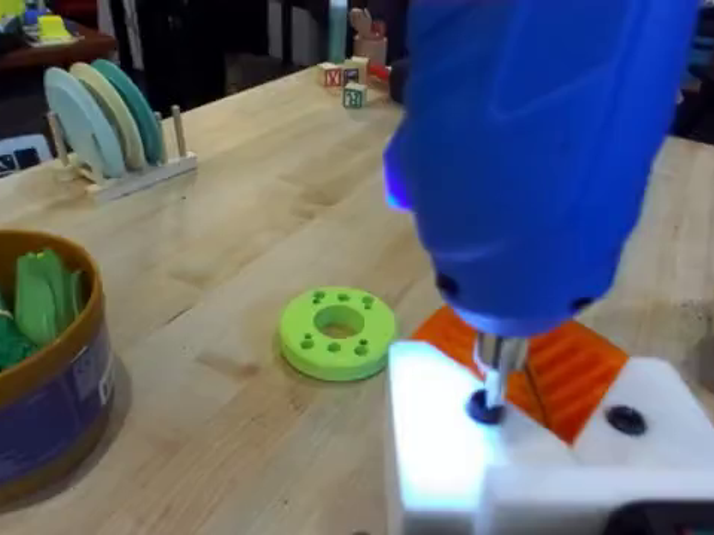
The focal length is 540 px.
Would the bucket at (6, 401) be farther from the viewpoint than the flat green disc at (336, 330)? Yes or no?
No.
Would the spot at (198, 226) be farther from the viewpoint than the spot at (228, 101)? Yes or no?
No.
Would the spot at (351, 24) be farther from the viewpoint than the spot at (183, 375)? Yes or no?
Yes.
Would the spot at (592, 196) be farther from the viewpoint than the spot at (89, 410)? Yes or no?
No.
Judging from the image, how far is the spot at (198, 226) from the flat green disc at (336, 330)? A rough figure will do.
About 20 cm.
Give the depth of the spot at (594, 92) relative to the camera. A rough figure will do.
About 7 cm.
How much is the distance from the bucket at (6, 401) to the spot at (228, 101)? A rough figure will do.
About 66 cm.
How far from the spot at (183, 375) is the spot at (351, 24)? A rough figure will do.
About 77 cm.
